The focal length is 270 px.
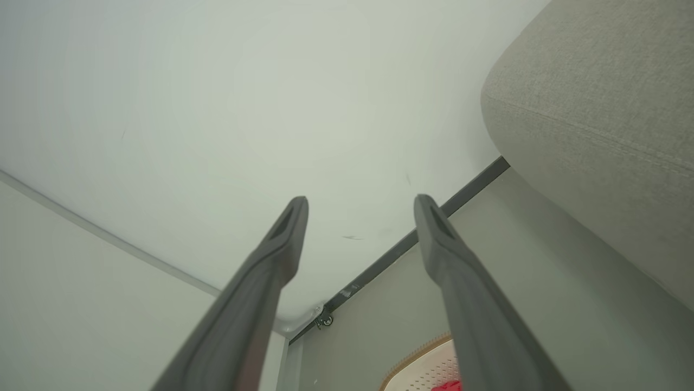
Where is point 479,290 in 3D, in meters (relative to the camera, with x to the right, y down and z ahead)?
(0.034, 0.019, 0.070)

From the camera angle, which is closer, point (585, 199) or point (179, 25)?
point (585, 199)

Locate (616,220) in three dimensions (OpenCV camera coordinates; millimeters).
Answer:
(270, 5, 265)

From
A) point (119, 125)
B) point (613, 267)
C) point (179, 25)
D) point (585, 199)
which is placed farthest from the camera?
point (119, 125)

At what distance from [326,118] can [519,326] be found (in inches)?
27.05

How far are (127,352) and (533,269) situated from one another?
1.05 metres

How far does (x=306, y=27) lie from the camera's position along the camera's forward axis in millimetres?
576

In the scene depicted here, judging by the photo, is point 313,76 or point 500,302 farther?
point 313,76

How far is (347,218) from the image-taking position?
0.85 m

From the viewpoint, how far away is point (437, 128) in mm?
704

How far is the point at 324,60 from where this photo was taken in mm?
611

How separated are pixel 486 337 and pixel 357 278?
0.94m

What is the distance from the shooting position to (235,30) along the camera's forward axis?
1.883 ft

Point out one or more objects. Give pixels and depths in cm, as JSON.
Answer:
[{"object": "seat", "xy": [596, 108], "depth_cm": 24.1}]

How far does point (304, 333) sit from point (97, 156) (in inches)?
36.57

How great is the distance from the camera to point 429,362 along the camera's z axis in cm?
49.6

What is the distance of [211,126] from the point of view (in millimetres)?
694

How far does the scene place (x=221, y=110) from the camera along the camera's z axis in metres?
0.67
